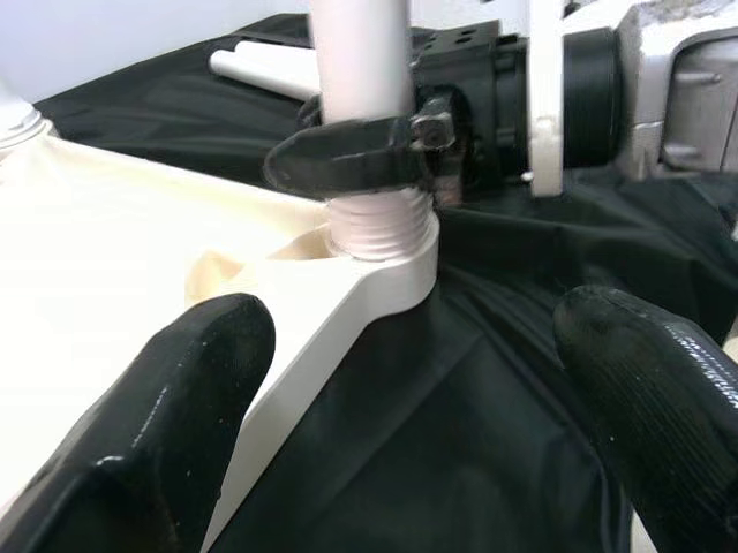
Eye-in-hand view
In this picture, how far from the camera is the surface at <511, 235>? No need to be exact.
It's 0.26m away.
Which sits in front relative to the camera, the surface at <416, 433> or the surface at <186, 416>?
Closer: the surface at <186, 416>
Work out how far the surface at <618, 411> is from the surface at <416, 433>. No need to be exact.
Around 0.13m, point to point.
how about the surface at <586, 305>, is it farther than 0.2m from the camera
nope
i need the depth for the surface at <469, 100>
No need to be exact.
That's 0.16m.
